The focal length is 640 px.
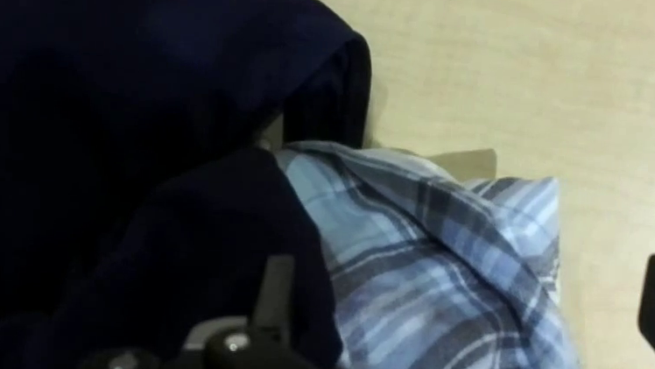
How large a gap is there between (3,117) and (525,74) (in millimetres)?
235

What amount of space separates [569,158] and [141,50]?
21.2cm

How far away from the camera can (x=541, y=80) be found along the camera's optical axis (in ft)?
1.060

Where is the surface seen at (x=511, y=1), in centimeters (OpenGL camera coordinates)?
(9.2, 9.1, -32.2)

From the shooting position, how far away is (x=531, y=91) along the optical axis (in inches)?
12.77

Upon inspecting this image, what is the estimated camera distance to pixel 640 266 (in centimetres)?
32.3

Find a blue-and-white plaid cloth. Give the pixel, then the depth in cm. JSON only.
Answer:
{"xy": [436, 287], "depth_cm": 22.1}

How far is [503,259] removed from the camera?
0.721 ft

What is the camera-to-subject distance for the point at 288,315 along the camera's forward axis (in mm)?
131

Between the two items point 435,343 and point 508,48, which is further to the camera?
point 508,48

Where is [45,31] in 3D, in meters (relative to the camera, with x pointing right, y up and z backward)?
(-0.096, 0.052, -0.226)

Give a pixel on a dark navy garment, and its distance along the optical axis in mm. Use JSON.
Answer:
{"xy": [52, 121], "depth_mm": 219}

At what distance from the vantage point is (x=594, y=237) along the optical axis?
32.6 cm

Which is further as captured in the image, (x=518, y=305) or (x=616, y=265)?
(x=616, y=265)

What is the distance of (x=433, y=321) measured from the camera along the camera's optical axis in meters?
0.210

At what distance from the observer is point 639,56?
12.36 inches

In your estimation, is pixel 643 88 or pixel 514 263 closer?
pixel 514 263

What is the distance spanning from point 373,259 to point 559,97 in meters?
0.154

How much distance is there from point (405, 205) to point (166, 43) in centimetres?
10.9
